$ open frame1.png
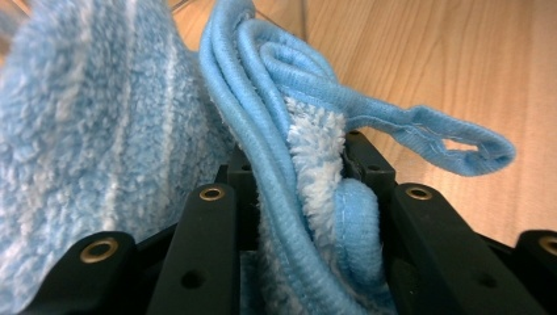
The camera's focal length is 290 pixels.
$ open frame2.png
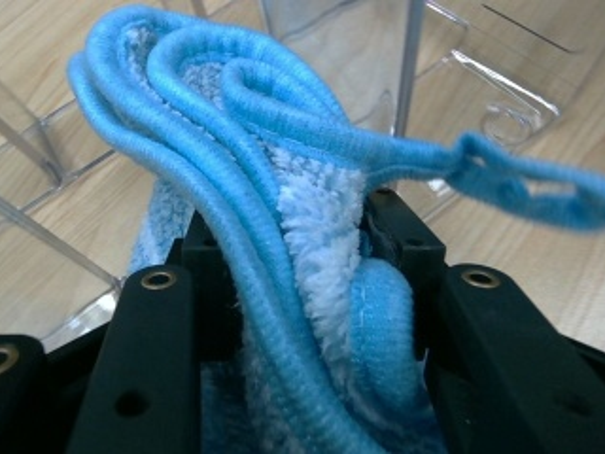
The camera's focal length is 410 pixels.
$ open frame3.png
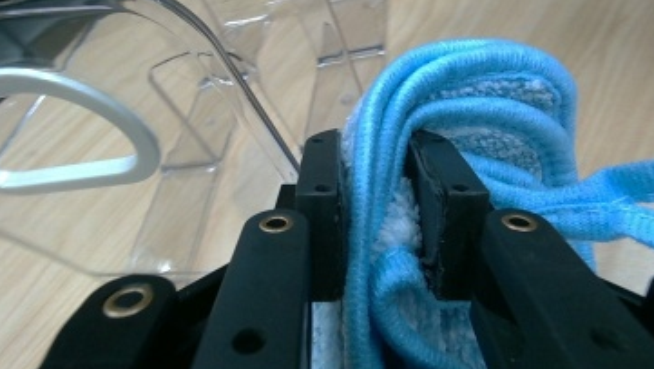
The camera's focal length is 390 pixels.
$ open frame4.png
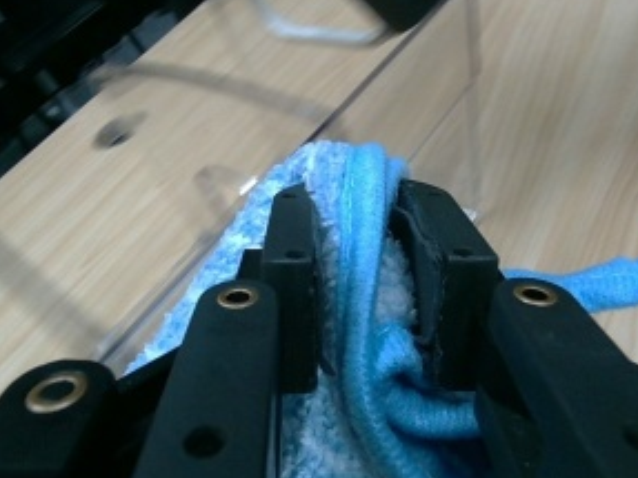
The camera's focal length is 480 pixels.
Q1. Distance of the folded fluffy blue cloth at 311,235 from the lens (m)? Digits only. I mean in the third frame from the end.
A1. 0.074

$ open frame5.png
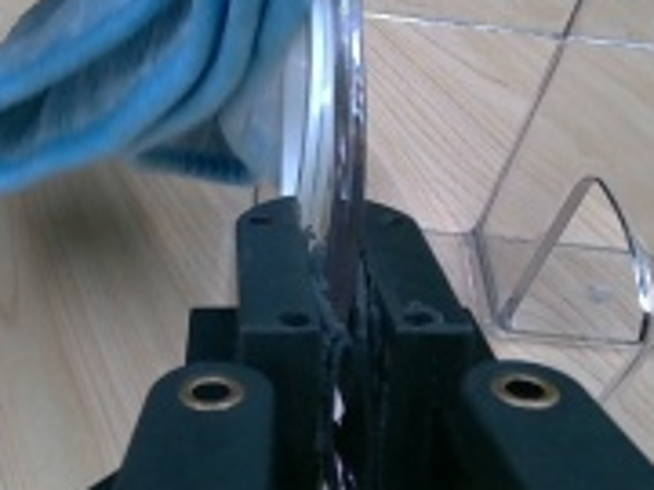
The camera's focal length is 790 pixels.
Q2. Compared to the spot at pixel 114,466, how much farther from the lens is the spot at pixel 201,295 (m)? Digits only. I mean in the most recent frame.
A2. 0.041

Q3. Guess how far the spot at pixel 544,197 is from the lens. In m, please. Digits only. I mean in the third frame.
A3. 0.090

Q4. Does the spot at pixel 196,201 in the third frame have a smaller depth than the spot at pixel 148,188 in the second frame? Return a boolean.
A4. false

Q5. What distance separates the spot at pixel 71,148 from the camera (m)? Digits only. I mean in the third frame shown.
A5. 0.317

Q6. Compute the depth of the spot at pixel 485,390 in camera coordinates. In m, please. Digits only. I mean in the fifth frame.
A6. 0.071

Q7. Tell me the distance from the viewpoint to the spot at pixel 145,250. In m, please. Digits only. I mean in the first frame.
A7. 0.065

